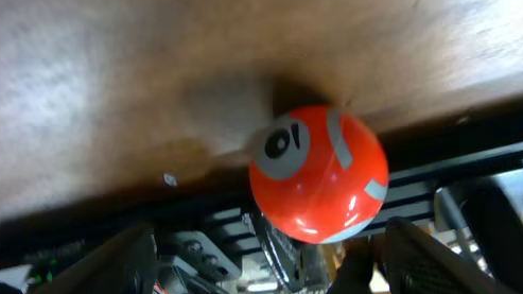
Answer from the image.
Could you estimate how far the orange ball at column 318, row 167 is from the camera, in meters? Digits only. 0.124
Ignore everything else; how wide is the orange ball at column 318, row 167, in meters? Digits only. 0.053
